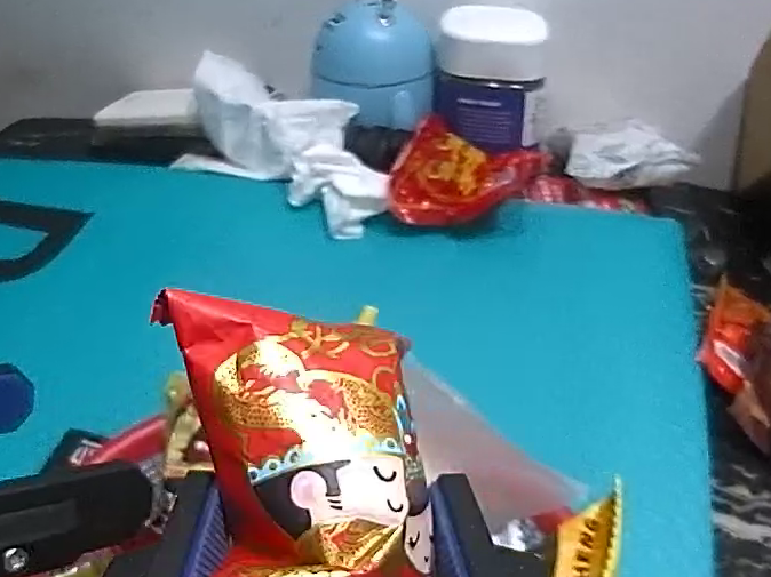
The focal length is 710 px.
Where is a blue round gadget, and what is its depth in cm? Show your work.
Pixel: (371, 56)
Opposite edges: (321, 27), (431, 86)
Size in pixels = √((431 - 321)² + (86 - 27)²) = 125 px
Real size ≈ 7.9 cm
Distance from the camera = focal length · real size / size in pixels = 710 · 7.9 / 125 = 44.9 cm
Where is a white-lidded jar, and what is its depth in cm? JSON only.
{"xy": [491, 51], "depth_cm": 39.4}
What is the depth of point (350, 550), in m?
0.094
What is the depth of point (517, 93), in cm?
40.7
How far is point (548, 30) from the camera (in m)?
0.429
